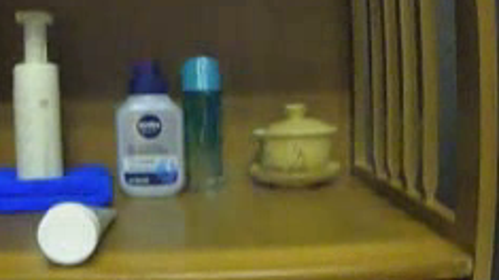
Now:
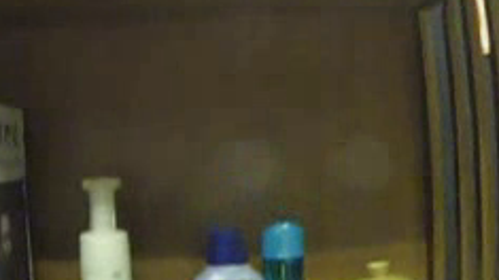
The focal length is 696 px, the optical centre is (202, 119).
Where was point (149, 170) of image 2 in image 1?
[82, 17]
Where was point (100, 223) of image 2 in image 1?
[32, 55]
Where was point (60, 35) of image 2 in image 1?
out of view
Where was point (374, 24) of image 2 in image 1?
out of view
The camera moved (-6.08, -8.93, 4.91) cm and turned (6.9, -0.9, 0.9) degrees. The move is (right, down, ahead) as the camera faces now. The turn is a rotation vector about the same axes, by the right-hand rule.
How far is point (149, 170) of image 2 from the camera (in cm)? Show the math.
Same point in image 1: (82, 17)
Lens distortion: too large to triangulate
Depth ≈ 68.7 cm
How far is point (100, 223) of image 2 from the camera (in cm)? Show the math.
Same point in image 1: (32, 55)
Lens distortion: too large to triangulate
Depth ≈ 58.7 cm
